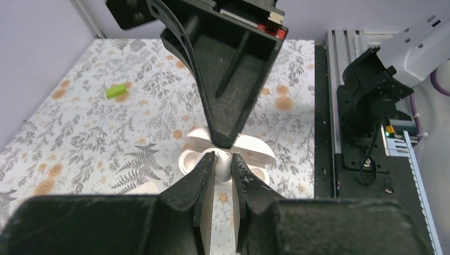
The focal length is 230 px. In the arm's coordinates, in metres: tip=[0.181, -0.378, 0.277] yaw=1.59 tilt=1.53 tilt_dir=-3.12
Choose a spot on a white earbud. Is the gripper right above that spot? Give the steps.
White earbud: pixel (222, 155)
Going straight down, the gripper lands at: (222, 158)
Gap right in the picture ≈ 0.000 m
Gap up in the picture ≈ 0.001 m
Picture right, in the arm's axes = (cos(yaw), sin(yaw)) = (cos(1.59), sin(1.59)) = (-0.019, 1.000)
Picture up, in the arm's axes = (-sin(yaw), cos(yaw)) = (-1.000, -0.019)
Move = gap right × picture right + gap up × picture up = 0.000 × (-0.019, 1.000) + 0.001 × (-1.000, -0.019) = (-0.001, 0.000) m
Target = tip + move = (0.181, -0.378) + (-0.001, 0.000) = (0.180, -0.378) m
Length of the move = √((-0.001)² + 0.000²) = 0.001 m
Lined up (within 0.02 m)? 0.001 < 0.02, so yes
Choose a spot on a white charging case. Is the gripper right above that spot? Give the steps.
White charging case: pixel (250, 146)
Going straight down, the gripper lands at: (222, 158)
Gap right in the picture ≈ 0.018 m
Gap up in the picture ≈ 0.009 m
Picture right, in the arm's axes = (cos(yaw), sin(yaw)) = (cos(1.59), sin(1.59)) = (-0.019, 1.000)
Picture up, in the arm's axes = (-sin(yaw), cos(yaw)) = (-1.000, -0.019)
Move = gap right × picture right + gap up × picture up = 0.018 × (-0.019, 1.000) + 0.009 × (-1.000, -0.019) = (-0.009, 0.018) m
Target = tip + move = (0.181, -0.378) + (-0.009, 0.018) = (0.172, -0.360) m
Length of the move = √((-0.009)² + 0.018²) = 0.02012 m
Lined up (within 0.02 m)? 0.02012 ≥ 0.02, so no
